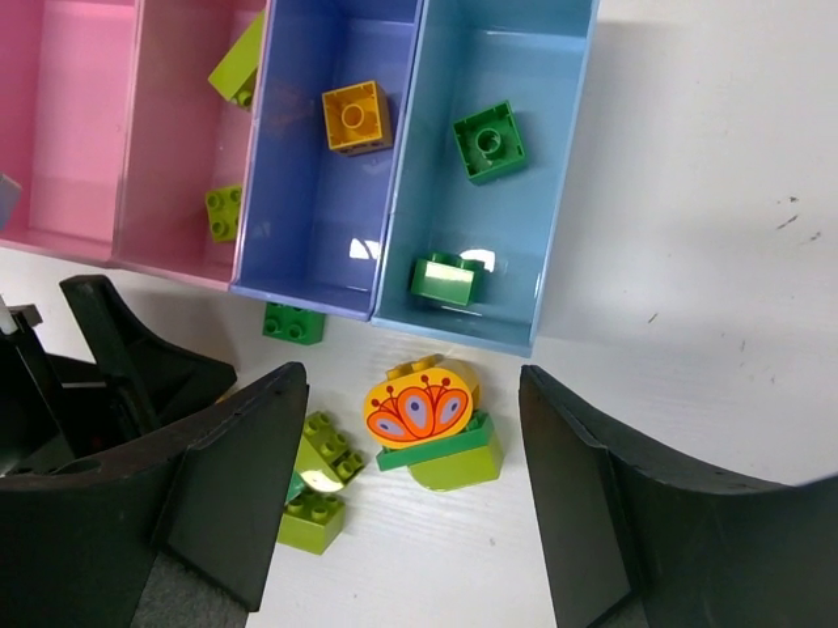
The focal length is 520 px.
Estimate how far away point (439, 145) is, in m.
0.279
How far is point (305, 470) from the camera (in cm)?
29.8
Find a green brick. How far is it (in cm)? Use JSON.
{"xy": [290, 323], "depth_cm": 30.7}
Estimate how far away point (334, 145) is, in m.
0.286
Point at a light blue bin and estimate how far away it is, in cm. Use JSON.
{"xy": [487, 52], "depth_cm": 28.4}
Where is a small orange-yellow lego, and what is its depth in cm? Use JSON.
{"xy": [356, 110], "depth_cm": 28.6}
